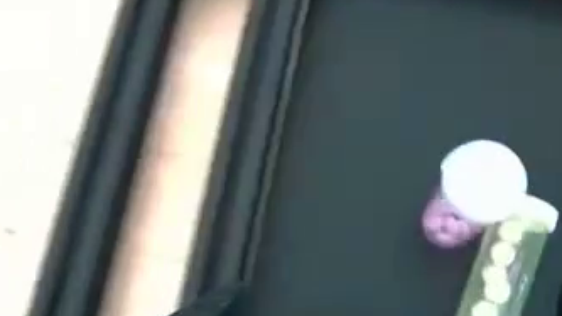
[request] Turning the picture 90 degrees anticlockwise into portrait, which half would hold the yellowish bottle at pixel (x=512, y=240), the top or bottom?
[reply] top
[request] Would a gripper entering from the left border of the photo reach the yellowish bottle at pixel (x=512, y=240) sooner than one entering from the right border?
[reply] no
